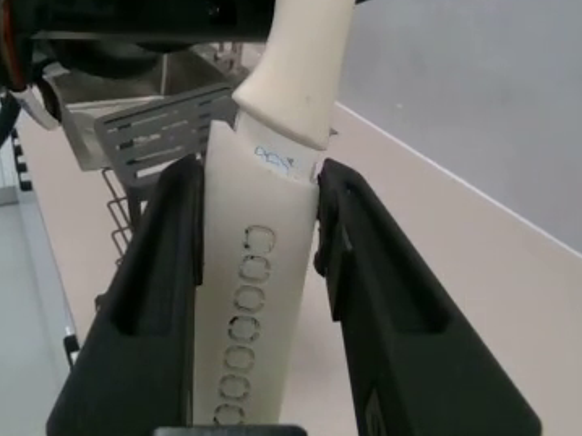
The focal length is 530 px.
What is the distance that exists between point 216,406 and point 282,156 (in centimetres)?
6.8

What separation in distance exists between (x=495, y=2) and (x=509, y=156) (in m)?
0.213

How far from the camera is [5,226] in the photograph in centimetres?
173.5

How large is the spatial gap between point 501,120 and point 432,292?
0.755m

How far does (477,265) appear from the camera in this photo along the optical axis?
0.609 m

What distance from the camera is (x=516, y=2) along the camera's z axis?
2.363 feet

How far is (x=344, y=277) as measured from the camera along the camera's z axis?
0.341ft

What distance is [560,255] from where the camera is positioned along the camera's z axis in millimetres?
640

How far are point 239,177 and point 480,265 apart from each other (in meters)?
0.545

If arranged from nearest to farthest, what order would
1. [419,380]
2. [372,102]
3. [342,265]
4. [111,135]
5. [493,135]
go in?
[419,380] < [342,265] < [111,135] < [493,135] < [372,102]

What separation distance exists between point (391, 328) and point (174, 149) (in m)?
0.290

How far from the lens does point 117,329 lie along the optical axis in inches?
3.03

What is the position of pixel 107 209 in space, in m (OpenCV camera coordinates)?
(-0.224, -0.009, 0.624)

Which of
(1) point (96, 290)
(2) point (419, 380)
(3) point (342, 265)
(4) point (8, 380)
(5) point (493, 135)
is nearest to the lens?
(2) point (419, 380)

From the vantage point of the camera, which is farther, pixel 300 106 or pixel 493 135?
pixel 493 135

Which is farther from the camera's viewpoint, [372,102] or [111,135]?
[372,102]

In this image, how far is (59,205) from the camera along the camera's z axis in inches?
24.41

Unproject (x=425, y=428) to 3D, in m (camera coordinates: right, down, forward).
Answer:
(0.016, 0.026, 0.068)

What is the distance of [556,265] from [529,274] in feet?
0.140

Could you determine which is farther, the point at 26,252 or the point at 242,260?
the point at 26,252

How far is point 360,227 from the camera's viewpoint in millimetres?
105

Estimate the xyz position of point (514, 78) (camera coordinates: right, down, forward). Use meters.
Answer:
(0.300, -0.190, 0.748)

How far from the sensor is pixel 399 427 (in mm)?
72
